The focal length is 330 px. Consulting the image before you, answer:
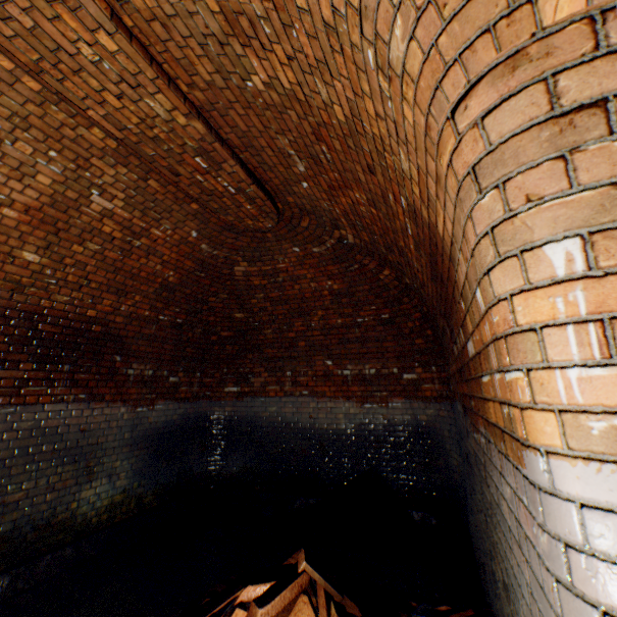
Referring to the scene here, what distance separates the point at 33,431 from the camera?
3695 mm

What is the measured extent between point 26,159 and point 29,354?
212 cm

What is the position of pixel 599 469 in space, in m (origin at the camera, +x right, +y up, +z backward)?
(0.58, -0.32, -0.66)

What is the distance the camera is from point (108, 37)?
210cm

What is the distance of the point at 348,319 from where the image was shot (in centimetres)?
578

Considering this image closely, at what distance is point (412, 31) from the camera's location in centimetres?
98

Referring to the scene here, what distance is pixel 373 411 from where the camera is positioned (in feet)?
18.3

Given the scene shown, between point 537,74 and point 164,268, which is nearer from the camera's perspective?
point 537,74

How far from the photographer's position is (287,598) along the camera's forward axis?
6.69 ft

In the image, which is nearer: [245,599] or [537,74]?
[537,74]

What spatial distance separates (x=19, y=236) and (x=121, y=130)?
162 centimetres

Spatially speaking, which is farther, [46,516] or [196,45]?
[46,516]

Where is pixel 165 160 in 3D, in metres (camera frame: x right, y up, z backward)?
(-1.43, 1.48, -3.24)

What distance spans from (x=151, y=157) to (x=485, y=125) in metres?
3.25

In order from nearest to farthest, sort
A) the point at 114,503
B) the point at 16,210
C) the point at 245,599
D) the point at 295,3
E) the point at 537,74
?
the point at 537,74, the point at 295,3, the point at 245,599, the point at 16,210, the point at 114,503

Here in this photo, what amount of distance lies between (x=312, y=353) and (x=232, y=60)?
4673 millimetres

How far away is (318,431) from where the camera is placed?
5.83 metres

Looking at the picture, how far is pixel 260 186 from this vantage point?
149 inches

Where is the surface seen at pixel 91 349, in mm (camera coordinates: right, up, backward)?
(-2937, -551, -4354)

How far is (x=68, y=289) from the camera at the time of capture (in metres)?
3.93

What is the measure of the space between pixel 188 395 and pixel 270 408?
1.57 meters

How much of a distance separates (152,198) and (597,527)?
14.4 feet

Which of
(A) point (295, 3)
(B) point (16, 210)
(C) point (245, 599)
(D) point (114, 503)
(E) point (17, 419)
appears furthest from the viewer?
(D) point (114, 503)
